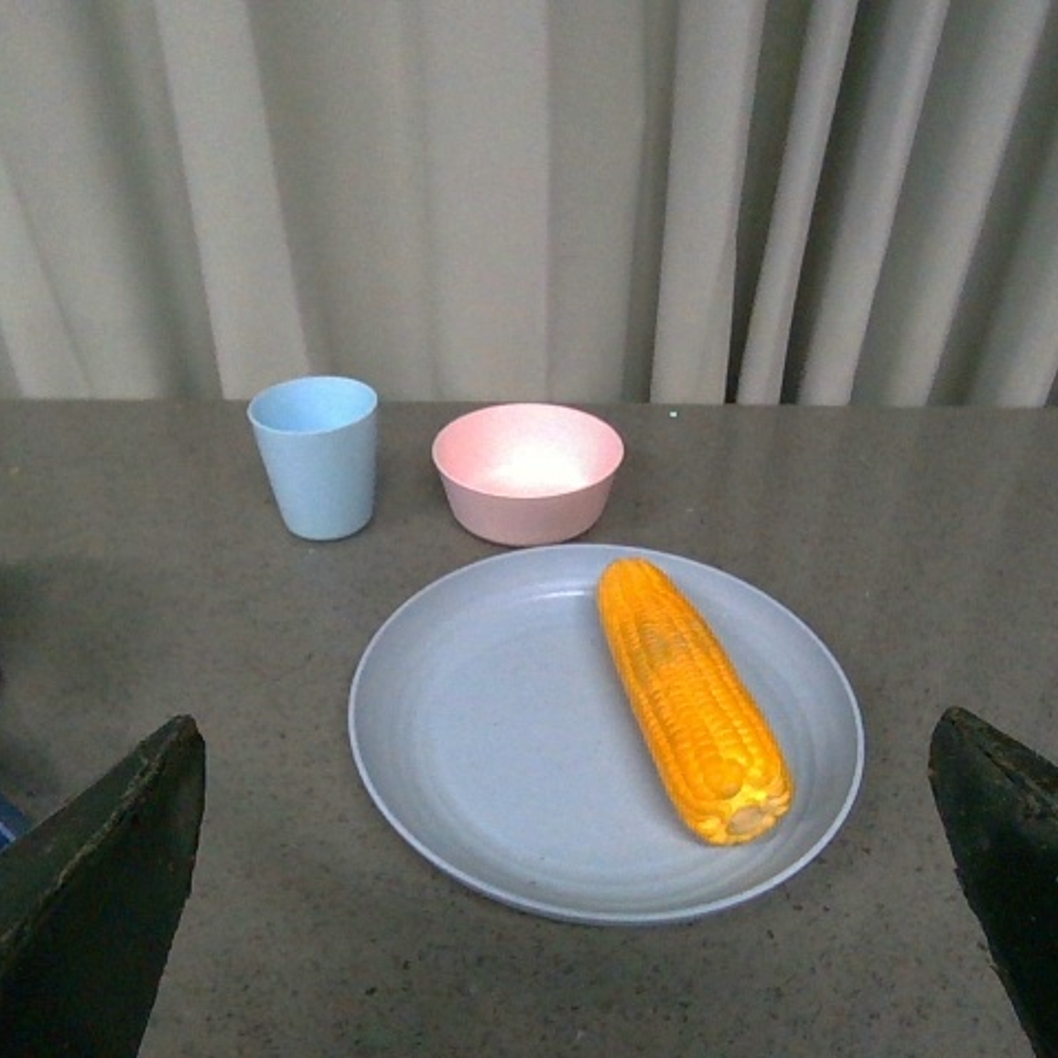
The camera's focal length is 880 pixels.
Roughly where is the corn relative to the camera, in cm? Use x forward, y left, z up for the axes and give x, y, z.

[33.2, -8.8, -8.9]

